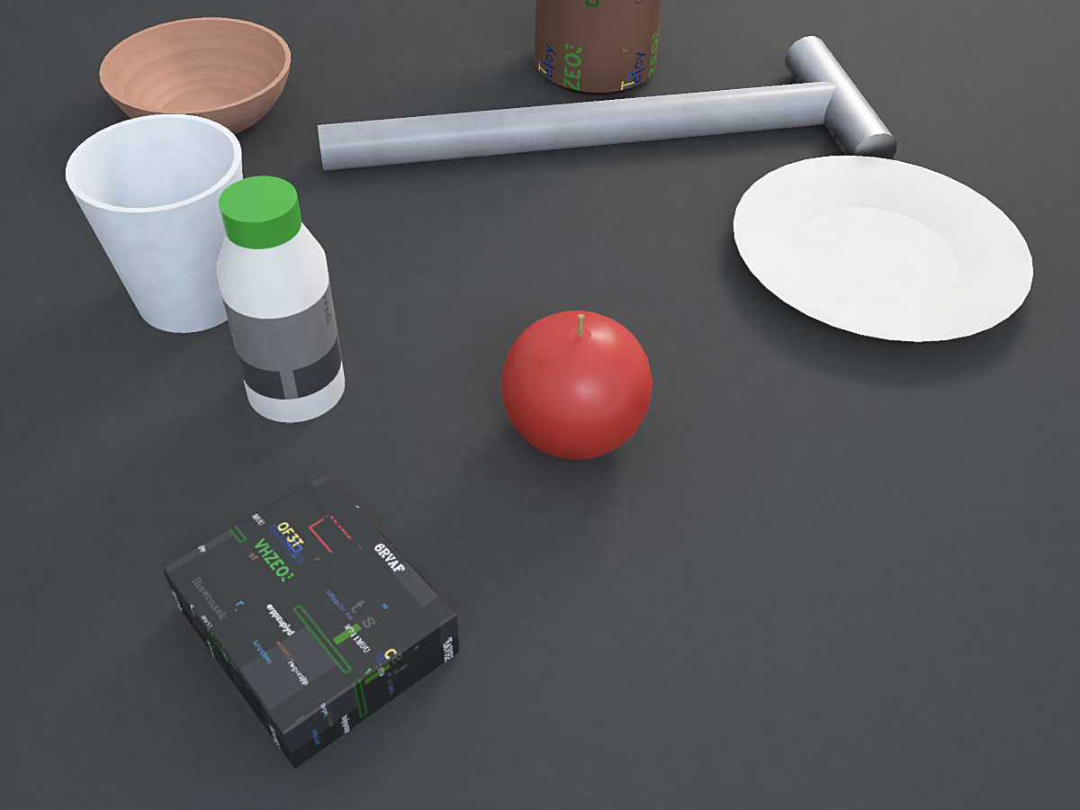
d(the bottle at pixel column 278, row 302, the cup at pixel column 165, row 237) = 0.075 metres
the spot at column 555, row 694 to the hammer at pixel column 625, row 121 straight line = 0.352 metres
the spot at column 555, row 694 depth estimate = 0.393 metres
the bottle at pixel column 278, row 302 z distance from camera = 0.429 metres
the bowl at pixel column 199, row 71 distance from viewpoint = 0.660 metres
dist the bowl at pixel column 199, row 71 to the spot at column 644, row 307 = 0.328 metres
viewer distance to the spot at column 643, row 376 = 0.442 metres
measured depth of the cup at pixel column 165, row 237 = 0.466 metres
